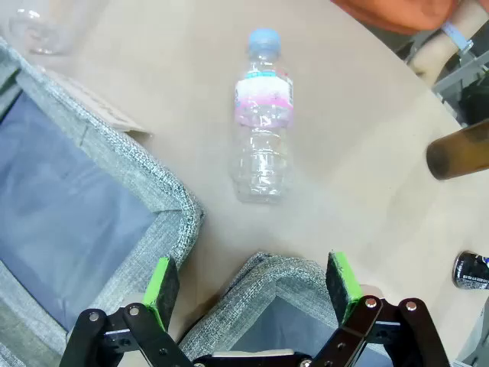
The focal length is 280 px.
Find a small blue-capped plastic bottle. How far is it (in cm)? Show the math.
Location: (263, 115)
Edge pixels: (234, 115), (292, 117)
Size in pixels = √((292 − 234)² + (117 − 115)²) = 58 px
Actual size ≈ 5.0 cm
Distance = focal length × actual size ÷ size in pixels = 280 × 5.0 ÷ 58 = 24.1 cm
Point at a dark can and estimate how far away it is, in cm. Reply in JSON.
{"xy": [470, 269], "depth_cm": 27.1}
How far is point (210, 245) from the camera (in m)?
0.254
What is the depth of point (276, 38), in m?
0.252
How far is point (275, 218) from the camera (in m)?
0.266
